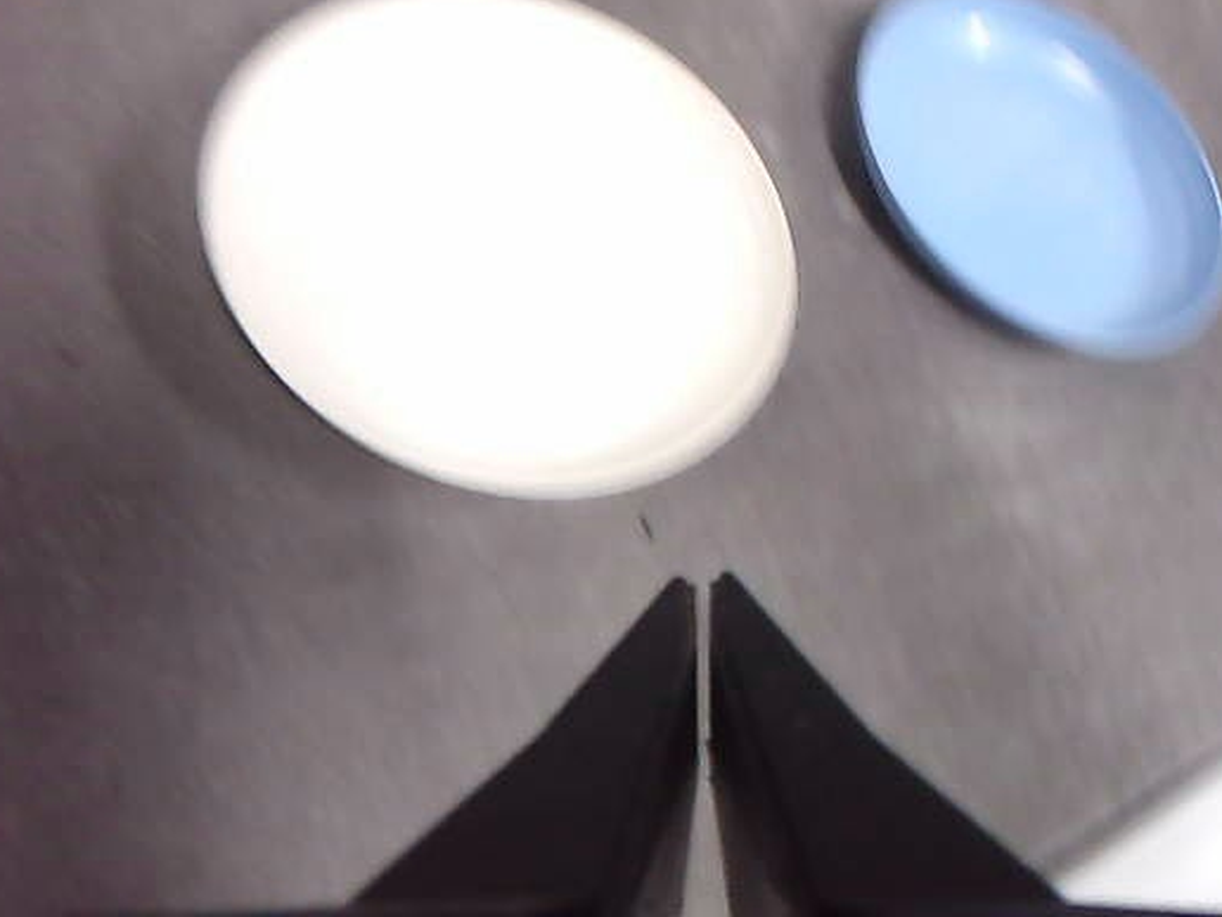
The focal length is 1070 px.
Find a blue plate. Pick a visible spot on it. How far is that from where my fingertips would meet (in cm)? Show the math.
Where the fingertips would meet: pixel (713, 608), depth ≈ 12.3 cm
Blue plate: pixel (1043, 167), depth ≈ 51.8 cm
Forward = object depth − fingertip depth = 51.8 − 12.3 = 39.5 cm
Right of the fingertips ≈ 16.2 cm
Down from the fingertips ≈ -11.8 cm
Distance = √(forward² + right² + down²) = √(39.5² + 16.2² + (-11.8)²) = 44.3 cm
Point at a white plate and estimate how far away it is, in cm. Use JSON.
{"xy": [500, 233], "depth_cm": 38.9}
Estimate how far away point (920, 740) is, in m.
0.366
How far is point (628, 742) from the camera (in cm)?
8.5
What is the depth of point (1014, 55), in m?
0.544
